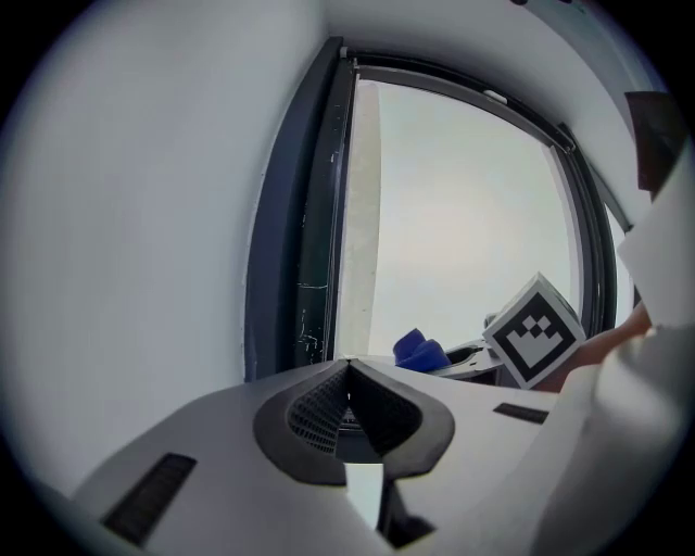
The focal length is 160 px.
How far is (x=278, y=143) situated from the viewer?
0.152 metres

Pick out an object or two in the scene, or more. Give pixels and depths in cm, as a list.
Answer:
- cloth [419, 350]: 19.2 cm

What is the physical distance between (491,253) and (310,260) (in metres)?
0.361

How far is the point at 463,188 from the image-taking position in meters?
0.284

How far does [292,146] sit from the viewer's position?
15.2 centimetres

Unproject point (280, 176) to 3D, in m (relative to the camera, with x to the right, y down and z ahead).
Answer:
(-0.072, -0.108, 0.149)

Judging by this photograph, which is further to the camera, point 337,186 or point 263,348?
point 337,186

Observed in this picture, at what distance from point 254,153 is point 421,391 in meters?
0.231

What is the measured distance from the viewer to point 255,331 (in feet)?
0.456

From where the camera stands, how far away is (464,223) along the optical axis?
28.1 cm

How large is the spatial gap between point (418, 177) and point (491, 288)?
0.275 metres

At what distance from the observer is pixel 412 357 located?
188 millimetres

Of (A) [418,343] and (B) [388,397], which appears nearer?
(B) [388,397]

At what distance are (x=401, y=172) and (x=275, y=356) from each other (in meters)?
0.364

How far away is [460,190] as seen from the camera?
283 mm

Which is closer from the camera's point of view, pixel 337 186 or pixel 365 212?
pixel 337 186

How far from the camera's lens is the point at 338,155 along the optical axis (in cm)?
18.1

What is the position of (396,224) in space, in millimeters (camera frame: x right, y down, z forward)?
(86, -98, 279)
